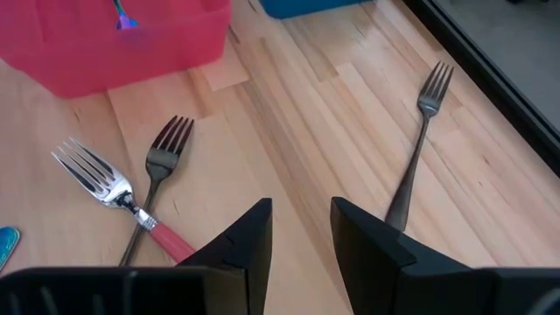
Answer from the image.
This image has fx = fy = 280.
Question: Along the horizontal axis, does the red-handled fork at (98, 176) sit right of the gripper? Reply YES or NO.
Answer: NO.

Question: Camera directions only: what left/right, up/down and forward/back move takes the red-handled fork at (98, 176) to the dark fork at (434, 88)? (Unit: inches)
Answer: 13 in to the right, 4 in up, 4 in forward.

